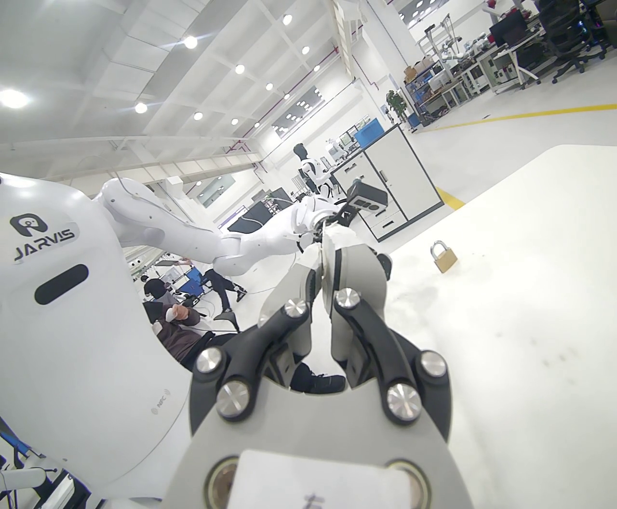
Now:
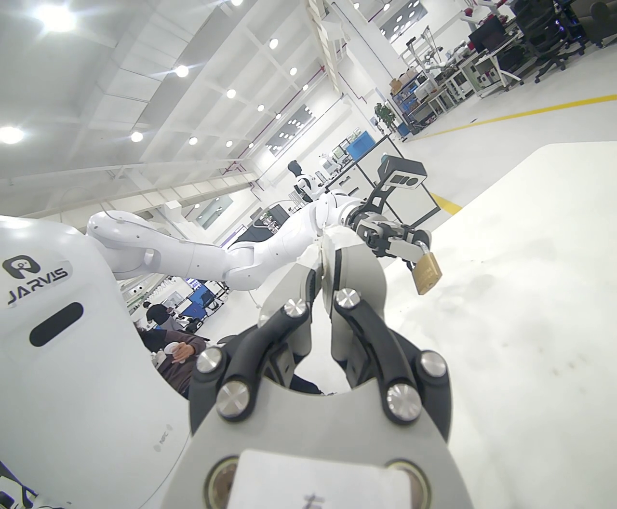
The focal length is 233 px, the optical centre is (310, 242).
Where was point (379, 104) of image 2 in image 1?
[391, 91]
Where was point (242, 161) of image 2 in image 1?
[247, 141]
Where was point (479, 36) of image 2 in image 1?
[500, 29]
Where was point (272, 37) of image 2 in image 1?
[286, 12]
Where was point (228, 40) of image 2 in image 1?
[241, 13]
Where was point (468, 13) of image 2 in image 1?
[491, 5]
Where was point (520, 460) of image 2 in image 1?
[505, 442]
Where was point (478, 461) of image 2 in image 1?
[465, 441]
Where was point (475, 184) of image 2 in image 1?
[481, 181]
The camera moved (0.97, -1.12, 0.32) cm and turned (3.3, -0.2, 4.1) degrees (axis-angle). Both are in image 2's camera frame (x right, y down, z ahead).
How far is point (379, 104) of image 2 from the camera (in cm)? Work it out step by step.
In image 1: (391, 91)
Lens distortion: small
With the camera's turn undone = (391, 91) rotated by (-3.3, 0.2, -4.1) degrees = (379, 104)
Shift in x = 379 - 379 = 0 px, too small to triangulate
Depth by eye: about 592.1 cm
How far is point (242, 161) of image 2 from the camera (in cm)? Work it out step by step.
In image 1: (247, 141)
Lens distortion: small
With the camera's turn undone = (247, 141) rotated by (-3.3, 0.2, -4.1) degrees = (243, 161)
Shift in x = 243 - 242 = 1 px, too small to triangulate
Depth by eye: about 657.8 cm
